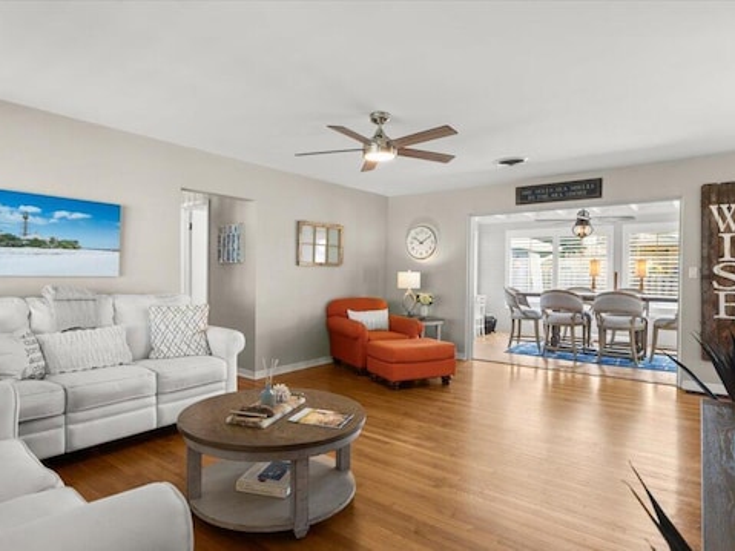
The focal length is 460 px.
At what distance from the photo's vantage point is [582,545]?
203 cm

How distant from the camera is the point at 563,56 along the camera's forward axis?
2573 millimetres

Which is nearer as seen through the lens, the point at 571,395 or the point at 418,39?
the point at 418,39

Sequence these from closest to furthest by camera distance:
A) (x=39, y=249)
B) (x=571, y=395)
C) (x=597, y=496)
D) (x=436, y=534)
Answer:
(x=436, y=534) < (x=597, y=496) < (x=39, y=249) < (x=571, y=395)

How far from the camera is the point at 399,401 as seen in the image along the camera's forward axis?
4194 mm

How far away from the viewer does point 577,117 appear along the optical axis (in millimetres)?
3555

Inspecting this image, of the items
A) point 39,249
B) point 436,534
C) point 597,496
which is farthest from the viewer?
point 39,249

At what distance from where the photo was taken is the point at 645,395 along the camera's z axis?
4613 millimetres

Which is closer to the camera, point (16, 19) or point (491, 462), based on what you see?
point (16, 19)

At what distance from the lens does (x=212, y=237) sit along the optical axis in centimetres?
553

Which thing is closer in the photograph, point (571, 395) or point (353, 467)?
point (353, 467)

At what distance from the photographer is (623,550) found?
2.00 meters

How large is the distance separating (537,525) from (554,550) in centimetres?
19

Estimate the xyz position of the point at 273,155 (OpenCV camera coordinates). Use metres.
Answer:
(-0.97, -1.23, 4.63)

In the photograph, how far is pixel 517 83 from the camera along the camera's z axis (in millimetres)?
2943

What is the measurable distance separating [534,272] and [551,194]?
12.5ft

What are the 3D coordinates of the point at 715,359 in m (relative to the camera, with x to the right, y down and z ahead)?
(1.52, 0.37, 2.08)

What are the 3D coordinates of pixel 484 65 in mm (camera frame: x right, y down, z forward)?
(669, -1218, 2682)

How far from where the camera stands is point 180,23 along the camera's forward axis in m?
2.21

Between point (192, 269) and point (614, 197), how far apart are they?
518 centimetres

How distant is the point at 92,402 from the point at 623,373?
553 centimetres

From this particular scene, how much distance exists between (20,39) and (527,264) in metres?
8.55

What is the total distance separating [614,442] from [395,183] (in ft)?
12.8
